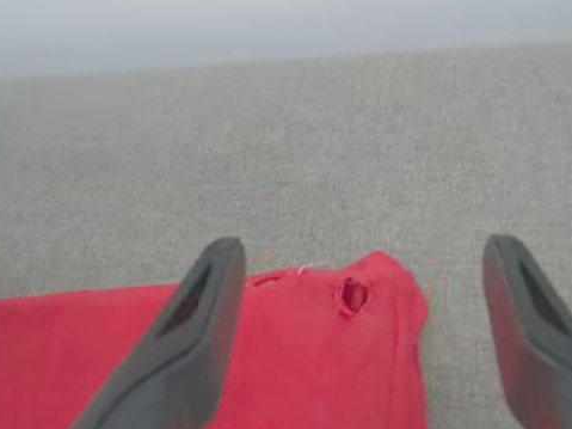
the spot at pixel (243, 36) depth from viewpoint: 21 in
the spot at pixel (451, 187) depth from viewpoint: 11 in
the spot at pixel (570, 57) depth from viewpoint: 14 in
the spot at pixel (157, 424) depth from viewpoint: 3 in
